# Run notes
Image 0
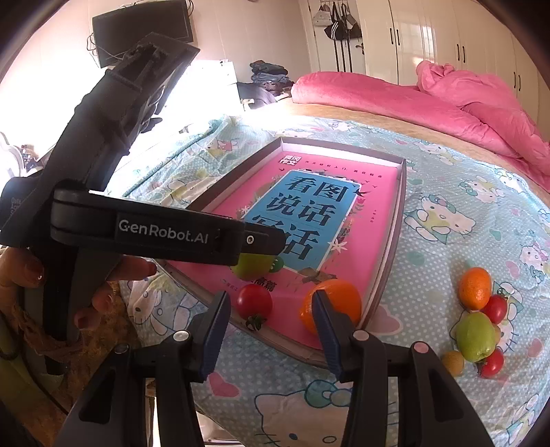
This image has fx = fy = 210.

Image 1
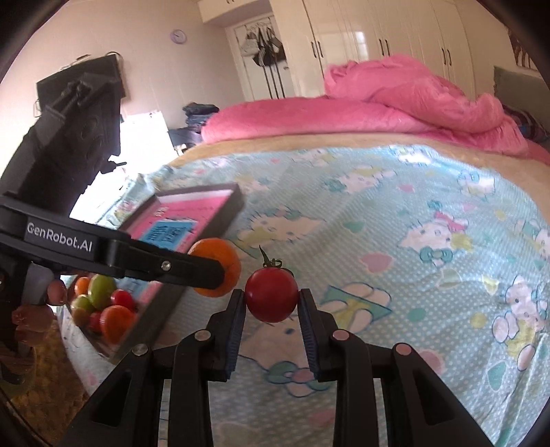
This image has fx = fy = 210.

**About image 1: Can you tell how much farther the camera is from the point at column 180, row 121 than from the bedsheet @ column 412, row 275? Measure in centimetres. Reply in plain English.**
166.9cm farther.

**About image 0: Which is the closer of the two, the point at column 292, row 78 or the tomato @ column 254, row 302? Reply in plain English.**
The tomato @ column 254, row 302 is in front.

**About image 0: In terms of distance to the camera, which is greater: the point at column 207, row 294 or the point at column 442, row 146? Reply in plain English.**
the point at column 442, row 146

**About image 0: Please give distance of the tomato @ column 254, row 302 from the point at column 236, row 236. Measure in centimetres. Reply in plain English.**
roughly 7.9cm

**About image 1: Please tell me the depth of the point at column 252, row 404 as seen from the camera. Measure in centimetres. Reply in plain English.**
The depth is 11.8cm.

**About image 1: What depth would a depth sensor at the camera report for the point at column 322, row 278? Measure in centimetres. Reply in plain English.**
Close to 19.6cm.

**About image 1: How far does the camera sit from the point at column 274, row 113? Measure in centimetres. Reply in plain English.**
68.7cm or so.

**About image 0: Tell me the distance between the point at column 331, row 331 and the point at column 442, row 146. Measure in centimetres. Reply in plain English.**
That's roughly 52.0cm.

